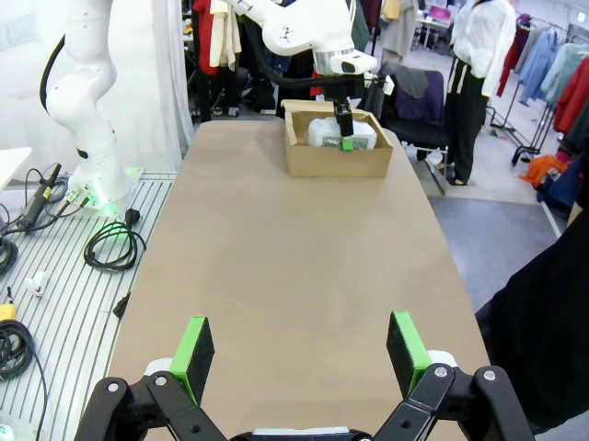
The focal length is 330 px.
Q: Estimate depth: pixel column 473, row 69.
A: I'd say 70.6 inches.
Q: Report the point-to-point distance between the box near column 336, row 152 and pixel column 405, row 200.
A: About 7.6 inches apart.
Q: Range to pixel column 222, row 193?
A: About 28.5 inches.
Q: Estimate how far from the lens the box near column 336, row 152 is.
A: The depth is 29.1 inches.
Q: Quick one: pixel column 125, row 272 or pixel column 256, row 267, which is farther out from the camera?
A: Pixel column 125, row 272 lies farther out.
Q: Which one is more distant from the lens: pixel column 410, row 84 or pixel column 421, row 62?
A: Pixel column 421, row 62, I'd say.
